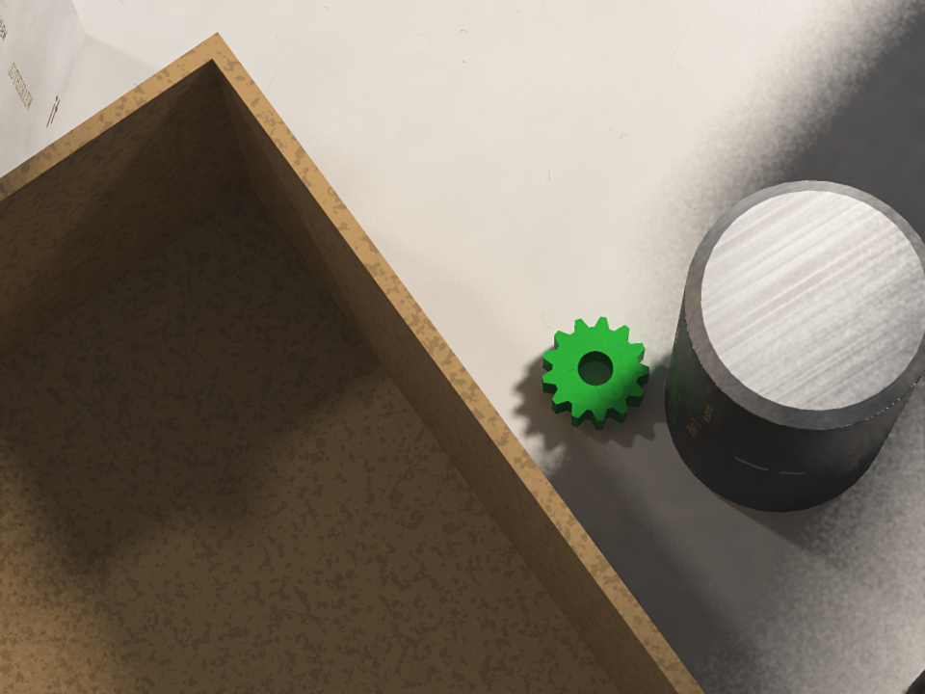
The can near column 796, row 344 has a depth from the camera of 29.4 inches.
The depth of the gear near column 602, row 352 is 33.8 inches.
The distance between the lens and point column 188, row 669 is 33.4 inches.
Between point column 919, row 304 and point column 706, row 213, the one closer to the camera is point column 919, row 304.
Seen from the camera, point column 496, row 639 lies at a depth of 33.5 inches.
